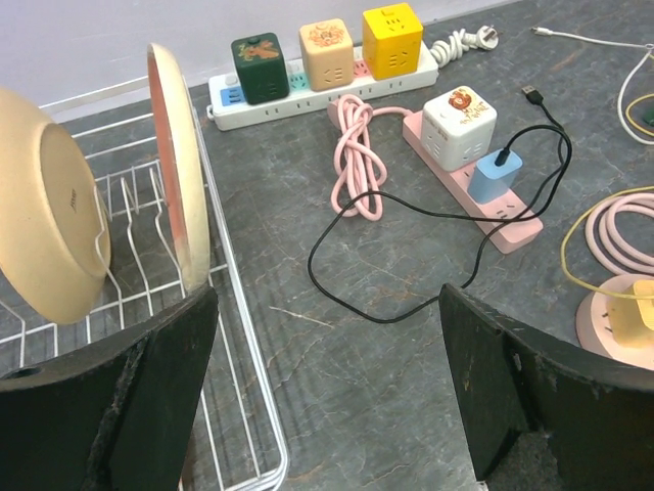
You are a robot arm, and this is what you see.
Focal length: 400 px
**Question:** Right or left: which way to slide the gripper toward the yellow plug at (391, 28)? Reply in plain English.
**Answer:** Pretty sure it's right.

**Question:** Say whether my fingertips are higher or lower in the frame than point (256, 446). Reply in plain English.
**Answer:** In the frame, the fingertips appear higher than point (256, 446).

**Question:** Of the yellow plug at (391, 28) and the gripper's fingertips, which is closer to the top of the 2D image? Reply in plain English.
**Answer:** The yellow plug at (391, 28) is closer to the top edge than the gripper's fingertips.

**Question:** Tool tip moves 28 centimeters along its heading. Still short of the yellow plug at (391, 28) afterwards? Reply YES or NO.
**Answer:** YES

